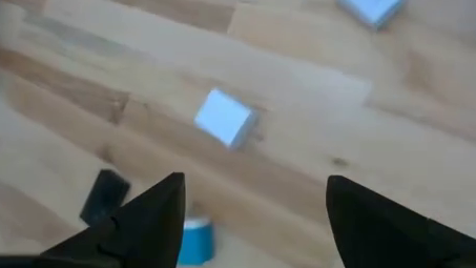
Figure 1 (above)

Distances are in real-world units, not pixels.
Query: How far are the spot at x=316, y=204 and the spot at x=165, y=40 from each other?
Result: 23.1 cm
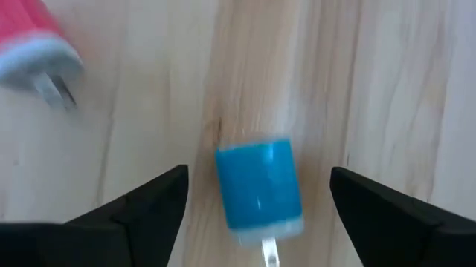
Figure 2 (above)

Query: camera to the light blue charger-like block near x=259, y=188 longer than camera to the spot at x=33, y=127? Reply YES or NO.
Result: NO
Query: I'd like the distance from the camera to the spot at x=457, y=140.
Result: 13.4 cm
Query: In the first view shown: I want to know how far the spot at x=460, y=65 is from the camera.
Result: 27.3 cm
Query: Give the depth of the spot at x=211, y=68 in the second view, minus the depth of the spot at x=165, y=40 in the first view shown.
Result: -24.5 cm
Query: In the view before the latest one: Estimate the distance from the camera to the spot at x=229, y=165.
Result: 33.4 cm
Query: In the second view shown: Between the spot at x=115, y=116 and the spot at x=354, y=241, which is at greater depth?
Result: the spot at x=115, y=116
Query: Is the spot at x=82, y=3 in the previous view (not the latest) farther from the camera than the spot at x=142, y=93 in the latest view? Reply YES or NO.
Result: YES
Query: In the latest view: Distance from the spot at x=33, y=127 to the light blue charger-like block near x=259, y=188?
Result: 11.7 cm
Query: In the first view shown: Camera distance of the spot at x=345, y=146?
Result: 29.8 cm
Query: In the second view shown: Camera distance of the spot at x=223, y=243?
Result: 12.7 cm
